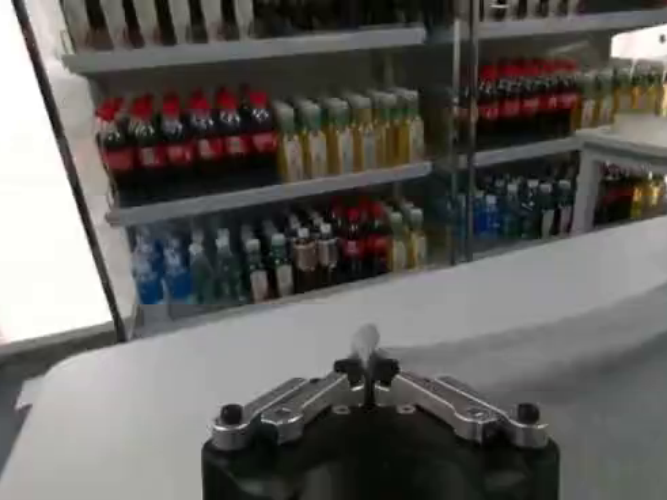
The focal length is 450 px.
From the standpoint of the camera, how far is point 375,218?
1.321 m

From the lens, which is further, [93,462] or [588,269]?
[588,269]

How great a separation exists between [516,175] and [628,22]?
0.548m

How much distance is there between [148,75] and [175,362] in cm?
116.0

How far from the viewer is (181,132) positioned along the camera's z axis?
3.621 ft

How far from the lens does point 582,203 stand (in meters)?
1.322

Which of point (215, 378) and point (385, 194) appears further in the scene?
point (385, 194)

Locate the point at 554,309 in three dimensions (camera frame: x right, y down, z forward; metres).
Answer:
(0.216, 0.058, 0.433)

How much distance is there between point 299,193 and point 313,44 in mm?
374

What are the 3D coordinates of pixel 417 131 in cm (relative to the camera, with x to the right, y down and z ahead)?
(24.0, -33.8, 127.8)

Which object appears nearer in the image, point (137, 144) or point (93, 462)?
point (93, 462)

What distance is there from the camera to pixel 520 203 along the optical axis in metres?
1.460

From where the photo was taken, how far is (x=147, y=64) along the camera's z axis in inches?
40.77

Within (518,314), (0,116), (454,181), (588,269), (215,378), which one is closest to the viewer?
(215,378)

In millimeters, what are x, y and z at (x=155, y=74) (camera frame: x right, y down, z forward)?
(-518, -512, 1312)

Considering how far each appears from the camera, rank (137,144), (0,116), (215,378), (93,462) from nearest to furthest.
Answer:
(93,462)
(215,378)
(137,144)
(0,116)

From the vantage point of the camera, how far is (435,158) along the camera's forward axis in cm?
129.8

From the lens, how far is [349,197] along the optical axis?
1.446m

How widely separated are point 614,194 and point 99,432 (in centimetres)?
175.3

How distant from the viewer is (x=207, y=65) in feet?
4.396

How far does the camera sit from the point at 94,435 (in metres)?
0.331

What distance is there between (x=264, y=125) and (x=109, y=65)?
371mm

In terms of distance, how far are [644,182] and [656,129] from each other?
573 mm
